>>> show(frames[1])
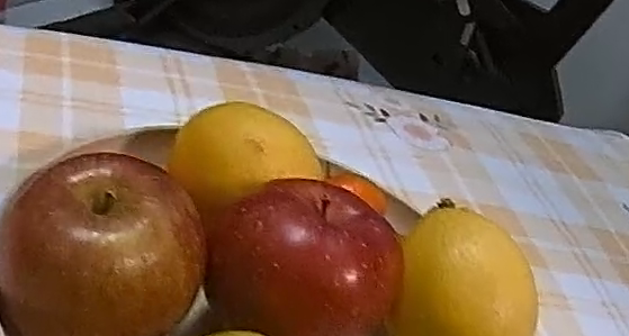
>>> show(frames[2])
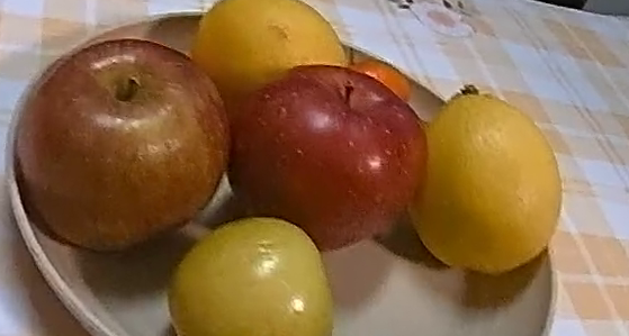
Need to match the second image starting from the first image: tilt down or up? down
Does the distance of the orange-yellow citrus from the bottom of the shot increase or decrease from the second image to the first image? decrease
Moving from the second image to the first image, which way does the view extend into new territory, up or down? up
